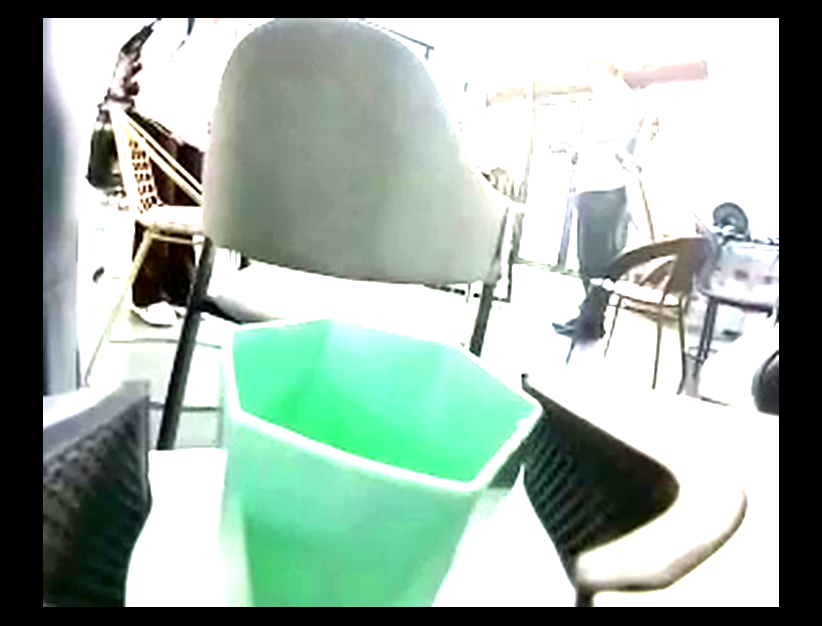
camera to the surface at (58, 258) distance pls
0.33 m

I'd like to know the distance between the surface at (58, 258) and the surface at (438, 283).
0.41 m

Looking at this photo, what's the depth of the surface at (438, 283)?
0.49 m

